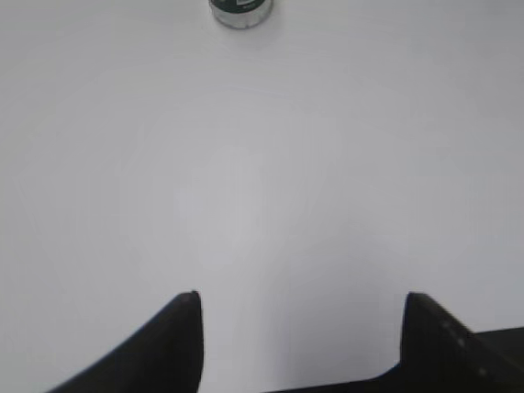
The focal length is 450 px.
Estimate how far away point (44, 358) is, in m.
0.350
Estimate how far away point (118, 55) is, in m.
0.423
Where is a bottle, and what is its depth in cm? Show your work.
Position in the image: (239, 14)
Edges: (214, 14), (268, 14)
Apparent span = 268 - 214 = 54 px
Real span ~ 5.1 cm
Depth = focal length * real span / apparent span = 450 * 5.1 / 54 = 42.5 cm
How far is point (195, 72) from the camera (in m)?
0.419
